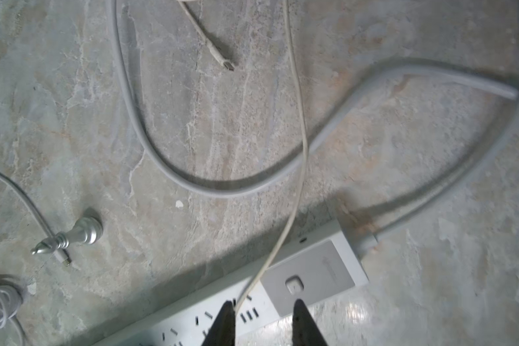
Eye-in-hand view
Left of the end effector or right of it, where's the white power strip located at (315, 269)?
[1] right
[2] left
1
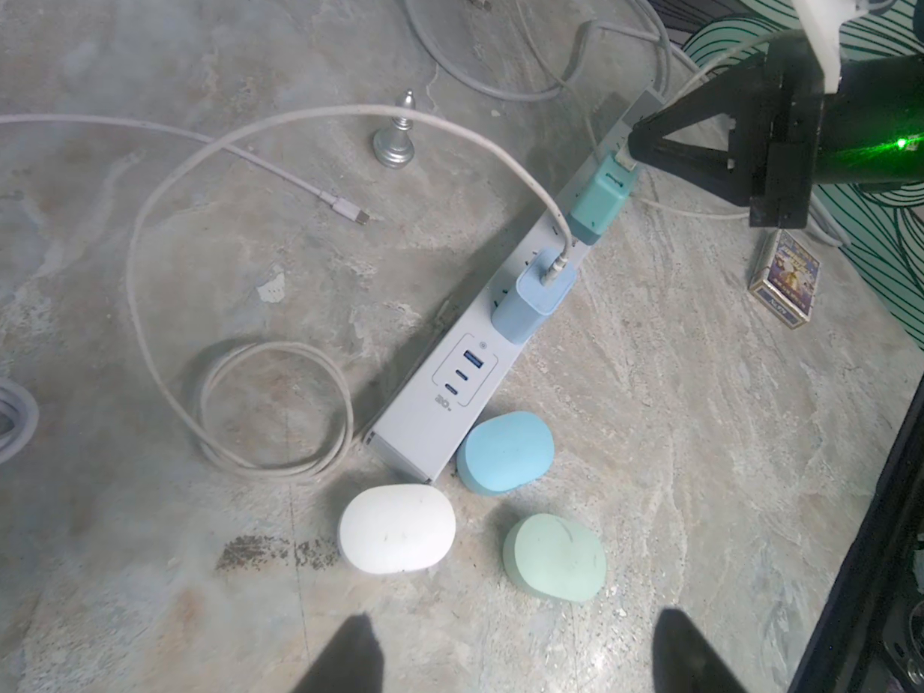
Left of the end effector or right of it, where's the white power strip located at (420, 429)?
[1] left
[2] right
1
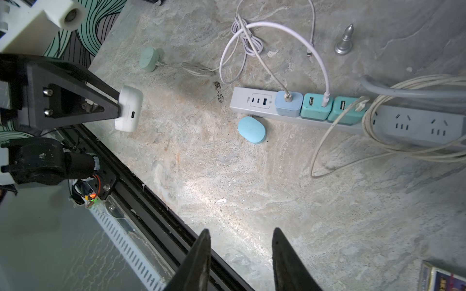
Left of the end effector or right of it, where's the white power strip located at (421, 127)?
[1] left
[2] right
2
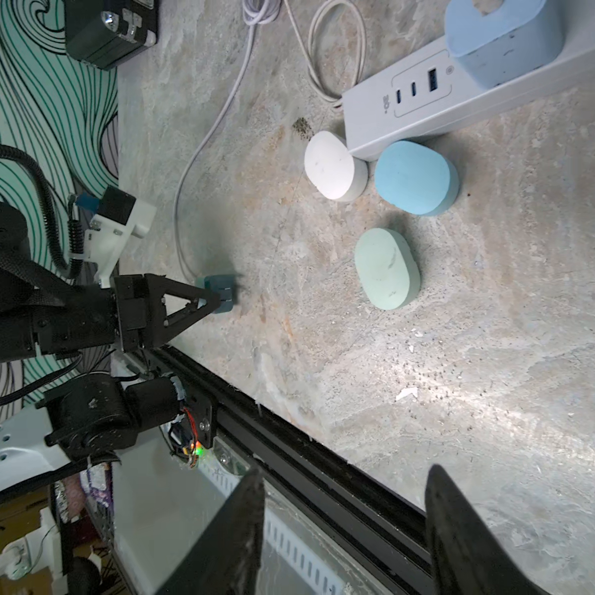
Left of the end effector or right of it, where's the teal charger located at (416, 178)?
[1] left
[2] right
2
